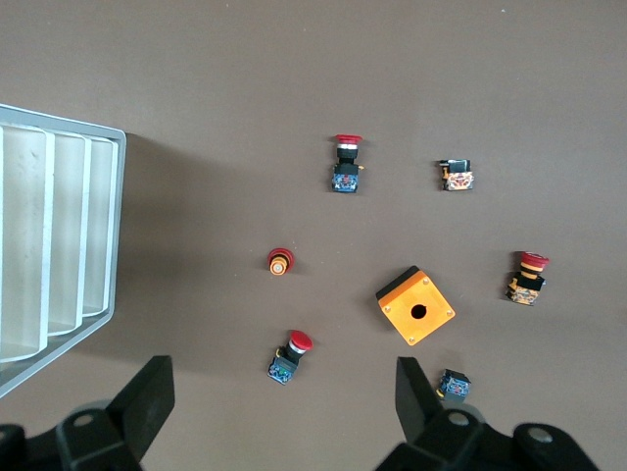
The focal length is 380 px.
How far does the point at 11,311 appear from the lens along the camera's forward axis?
402 mm

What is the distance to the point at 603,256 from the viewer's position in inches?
22.55

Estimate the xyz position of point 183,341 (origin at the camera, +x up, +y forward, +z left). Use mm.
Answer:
(-161, 599, 210)

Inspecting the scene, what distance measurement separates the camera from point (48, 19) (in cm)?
51.3

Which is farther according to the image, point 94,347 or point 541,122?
point 94,347

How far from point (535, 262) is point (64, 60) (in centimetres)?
72.3

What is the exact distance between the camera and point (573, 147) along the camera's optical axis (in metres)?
0.544

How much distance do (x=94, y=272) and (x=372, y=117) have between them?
452 mm

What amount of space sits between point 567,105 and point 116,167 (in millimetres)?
645

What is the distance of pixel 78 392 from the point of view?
2.018 ft

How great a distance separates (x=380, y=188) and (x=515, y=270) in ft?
0.800

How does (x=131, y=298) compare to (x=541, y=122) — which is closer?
(x=541, y=122)

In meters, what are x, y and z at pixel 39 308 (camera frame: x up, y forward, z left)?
(-0.077, 0.424, 0.312)

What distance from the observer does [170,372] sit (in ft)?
0.494

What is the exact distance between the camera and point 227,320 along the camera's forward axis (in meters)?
0.592

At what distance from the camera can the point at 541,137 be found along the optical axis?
541mm

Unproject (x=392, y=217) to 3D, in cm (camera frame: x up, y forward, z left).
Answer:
(3.3, 56.2, -11.2)

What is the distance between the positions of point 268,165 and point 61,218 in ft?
0.879

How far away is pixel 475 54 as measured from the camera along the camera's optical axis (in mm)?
521

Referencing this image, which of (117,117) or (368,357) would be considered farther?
(368,357)

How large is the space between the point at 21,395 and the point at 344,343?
535 millimetres
